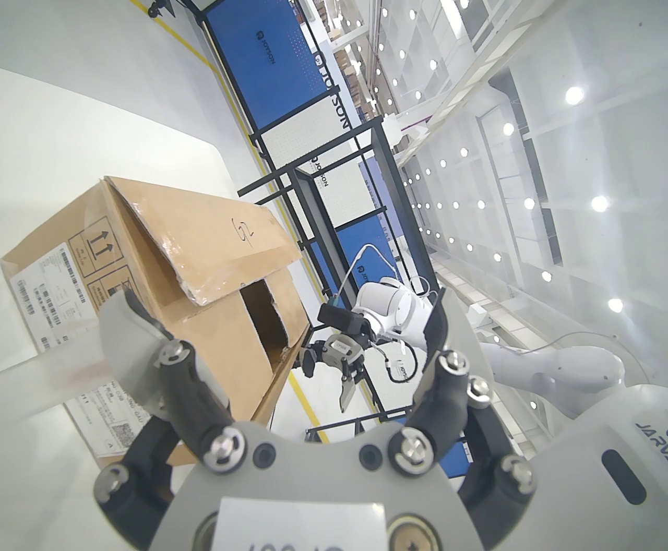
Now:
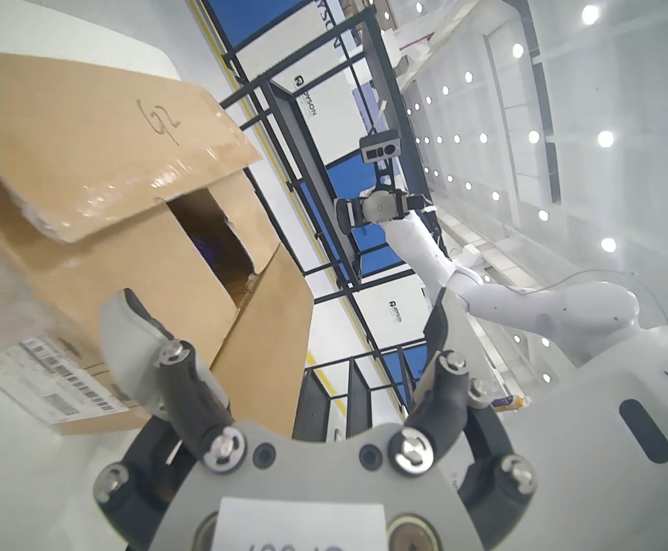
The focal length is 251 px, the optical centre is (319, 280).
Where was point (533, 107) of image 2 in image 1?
[526, 178]
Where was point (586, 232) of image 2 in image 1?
[591, 292]
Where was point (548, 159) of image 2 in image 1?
[546, 223]
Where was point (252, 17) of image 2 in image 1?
[276, 105]
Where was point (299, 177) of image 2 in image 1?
[310, 238]
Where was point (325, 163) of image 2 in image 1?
[335, 226]
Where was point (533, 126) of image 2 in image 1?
[528, 193]
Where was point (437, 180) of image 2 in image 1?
[438, 242]
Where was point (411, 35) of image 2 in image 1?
[411, 118]
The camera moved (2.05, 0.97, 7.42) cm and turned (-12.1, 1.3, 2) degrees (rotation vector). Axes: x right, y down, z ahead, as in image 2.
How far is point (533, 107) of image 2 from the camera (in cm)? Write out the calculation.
Match in image 1: (526, 178)
Lens distortion: too large to triangulate
Depth: about 365.1 cm
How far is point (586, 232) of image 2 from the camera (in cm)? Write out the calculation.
Match in image 1: (591, 292)
Lens distortion: too large to triangulate
Depth: about 372.1 cm
